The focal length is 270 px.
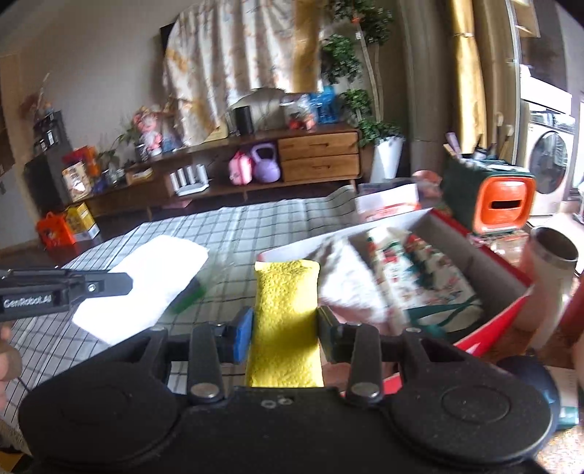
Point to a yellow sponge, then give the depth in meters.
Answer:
(285,321), 0.139 meters

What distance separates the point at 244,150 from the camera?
1.781 metres

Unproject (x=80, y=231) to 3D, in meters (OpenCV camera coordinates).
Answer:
(-1.839, -0.145, 1.915)

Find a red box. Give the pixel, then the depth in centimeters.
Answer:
[511,272], 24.1 centimeters

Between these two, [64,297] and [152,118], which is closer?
[64,297]

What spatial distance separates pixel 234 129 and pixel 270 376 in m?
2.009

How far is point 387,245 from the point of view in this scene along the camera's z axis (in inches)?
13.53

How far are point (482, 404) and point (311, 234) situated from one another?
1.720ft

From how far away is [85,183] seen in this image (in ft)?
6.240

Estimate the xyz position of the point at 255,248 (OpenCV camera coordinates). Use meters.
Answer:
(-0.063, 0.000, 0.553)

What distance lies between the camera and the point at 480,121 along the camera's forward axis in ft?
3.772

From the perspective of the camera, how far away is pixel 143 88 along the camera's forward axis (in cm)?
167.3

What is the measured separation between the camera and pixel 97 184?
1.934 meters

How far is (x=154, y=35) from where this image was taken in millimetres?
1419

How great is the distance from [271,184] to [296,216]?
3.932ft

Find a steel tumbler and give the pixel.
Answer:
(550, 276)

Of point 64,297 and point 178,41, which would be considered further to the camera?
point 178,41

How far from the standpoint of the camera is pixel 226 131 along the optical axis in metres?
1.843

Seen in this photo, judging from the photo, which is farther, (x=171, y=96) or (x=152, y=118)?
(x=152, y=118)

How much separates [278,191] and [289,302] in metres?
1.881
